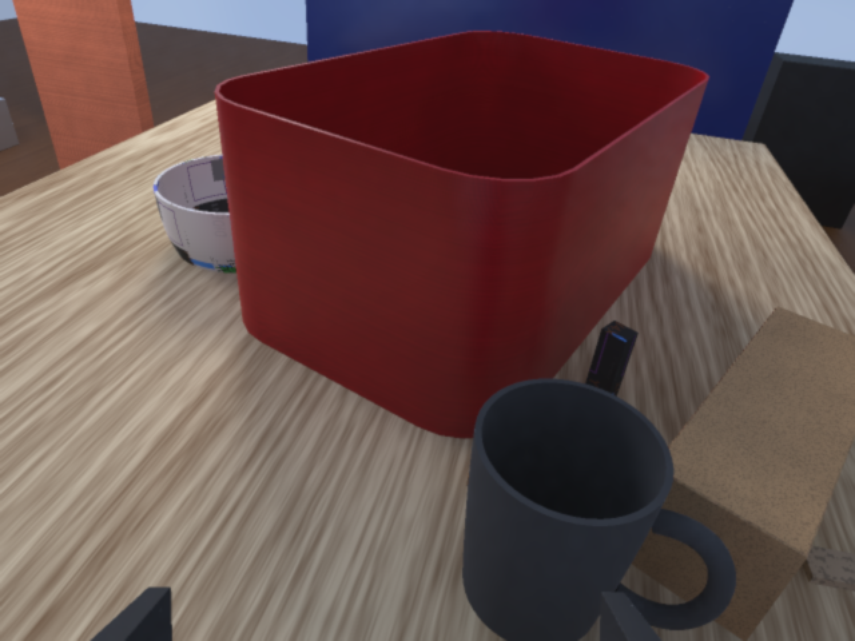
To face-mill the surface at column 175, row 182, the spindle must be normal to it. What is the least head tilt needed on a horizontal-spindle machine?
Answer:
2°
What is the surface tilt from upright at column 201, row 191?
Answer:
8°
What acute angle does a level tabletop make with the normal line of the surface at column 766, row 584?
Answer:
0°
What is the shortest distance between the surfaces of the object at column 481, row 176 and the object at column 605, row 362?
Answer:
24 mm
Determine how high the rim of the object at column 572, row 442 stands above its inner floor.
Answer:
94 mm
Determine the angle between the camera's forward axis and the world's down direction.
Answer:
55°
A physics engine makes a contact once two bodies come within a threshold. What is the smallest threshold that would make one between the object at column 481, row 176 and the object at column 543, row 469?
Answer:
57 mm
